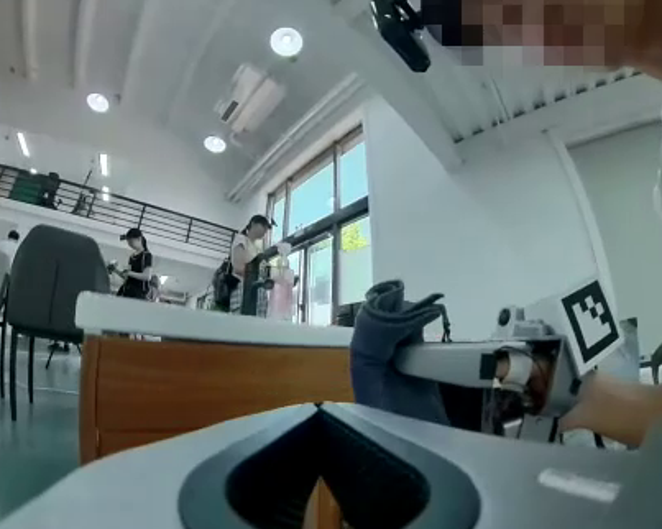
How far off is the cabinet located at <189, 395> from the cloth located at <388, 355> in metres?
0.16

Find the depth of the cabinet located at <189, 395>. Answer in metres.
0.16

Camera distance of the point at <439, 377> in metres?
0.17

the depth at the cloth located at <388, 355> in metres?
0.18

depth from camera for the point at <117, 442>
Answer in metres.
0.11

